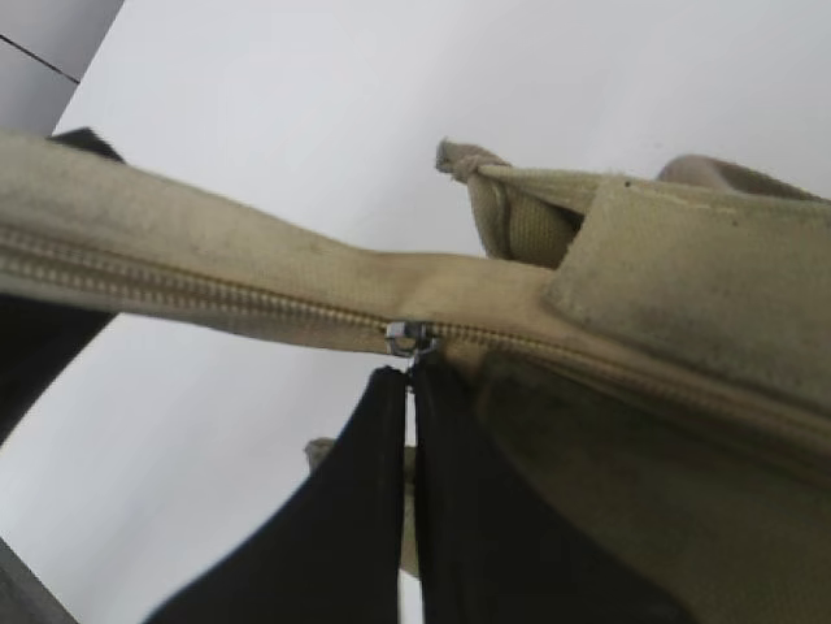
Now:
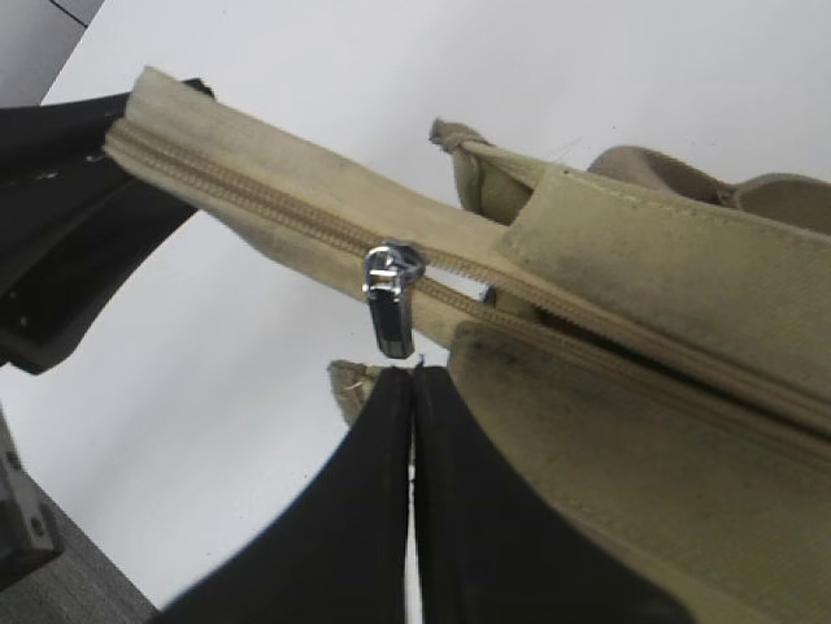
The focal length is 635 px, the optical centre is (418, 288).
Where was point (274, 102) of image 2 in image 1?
[270, 135]
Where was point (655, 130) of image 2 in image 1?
[703, 127]
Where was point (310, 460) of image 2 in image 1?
hidden
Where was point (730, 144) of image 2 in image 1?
[796, 135]
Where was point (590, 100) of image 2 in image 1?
[622, 100]
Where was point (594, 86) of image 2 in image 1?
[625, 83]
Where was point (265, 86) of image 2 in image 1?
[260, 119]
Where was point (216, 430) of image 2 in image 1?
[228, 505]
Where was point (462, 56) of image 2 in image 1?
[472, 65]
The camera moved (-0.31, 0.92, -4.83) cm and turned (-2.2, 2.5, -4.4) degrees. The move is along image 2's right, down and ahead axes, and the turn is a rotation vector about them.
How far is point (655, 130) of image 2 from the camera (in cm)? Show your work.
Match in image 1: (703, 127)
Lens distortion: small
Without the rotation = (703, 127) rotated by (2.2, -2.5, 4.4) degrees = (685, 125)
Disparity in x = 685 - 655 = 30 px
Pixels from centre = 685 - 418 = 267 px
Depth = (focal length * move right - pixels from centre * move ahead) / disparity = (635 * (-0.31) - 267 * (-4.83)) / 30 = (-196.85 - (-1289.61)) / 30 = 1092.76 / 30 = 36.4 cm
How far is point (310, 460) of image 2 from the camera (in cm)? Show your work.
Match in image 1: hidden, so can't triangulate
Estimated depth ~ 40.1 cm
